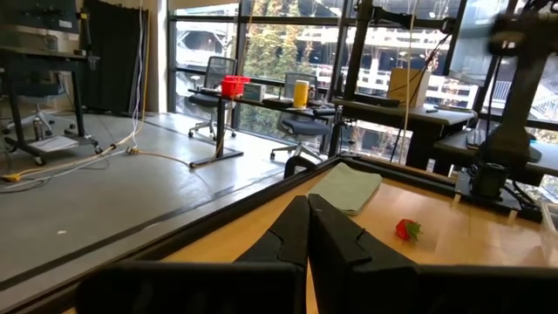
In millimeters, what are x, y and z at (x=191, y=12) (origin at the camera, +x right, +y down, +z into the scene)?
(-1192, -1946, 3702)

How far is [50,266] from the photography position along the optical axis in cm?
123.6

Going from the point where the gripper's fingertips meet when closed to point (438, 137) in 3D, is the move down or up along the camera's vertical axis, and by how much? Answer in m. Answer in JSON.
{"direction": "up", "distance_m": 0.096}

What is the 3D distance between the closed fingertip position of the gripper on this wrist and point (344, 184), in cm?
53.0

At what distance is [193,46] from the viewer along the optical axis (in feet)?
12.486

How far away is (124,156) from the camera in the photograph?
99.28 inches

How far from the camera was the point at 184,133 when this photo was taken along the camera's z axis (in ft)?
11.052

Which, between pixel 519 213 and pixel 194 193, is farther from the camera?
pixel 194 193

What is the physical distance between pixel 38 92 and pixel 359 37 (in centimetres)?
277.6

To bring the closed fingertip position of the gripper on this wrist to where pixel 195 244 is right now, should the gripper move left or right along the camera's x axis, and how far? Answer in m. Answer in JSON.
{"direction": "left", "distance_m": 0.127}

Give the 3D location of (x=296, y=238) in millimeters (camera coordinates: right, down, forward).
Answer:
(4, 20, 70)

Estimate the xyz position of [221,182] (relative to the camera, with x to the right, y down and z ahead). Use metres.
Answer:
(-0.469, 0.179, 2.222)

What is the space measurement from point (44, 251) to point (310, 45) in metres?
2.894

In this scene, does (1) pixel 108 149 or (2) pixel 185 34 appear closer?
(1) pixel 108 149

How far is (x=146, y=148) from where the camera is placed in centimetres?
275.7

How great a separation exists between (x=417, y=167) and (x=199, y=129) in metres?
2.832

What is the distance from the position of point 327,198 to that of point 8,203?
6.683 ft

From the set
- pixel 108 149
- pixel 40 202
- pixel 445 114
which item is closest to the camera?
pixel 445 114

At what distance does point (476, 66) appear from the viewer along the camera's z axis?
3.620ft

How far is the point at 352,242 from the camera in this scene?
0.067 metres

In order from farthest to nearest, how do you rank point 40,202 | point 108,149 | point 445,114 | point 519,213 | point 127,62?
point 127,62 > point 108,149 > point 40,202 > point 445,114 > point 519,213

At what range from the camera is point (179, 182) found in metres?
2.145

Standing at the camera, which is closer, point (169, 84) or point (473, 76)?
point (473, 76)

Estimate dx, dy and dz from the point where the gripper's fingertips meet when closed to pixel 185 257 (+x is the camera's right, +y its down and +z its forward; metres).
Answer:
(-0.132, 0.104, 0.245)

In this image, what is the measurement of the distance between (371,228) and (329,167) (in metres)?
0.273

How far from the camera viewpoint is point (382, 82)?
9.415ft

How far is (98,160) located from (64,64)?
33.82 inches
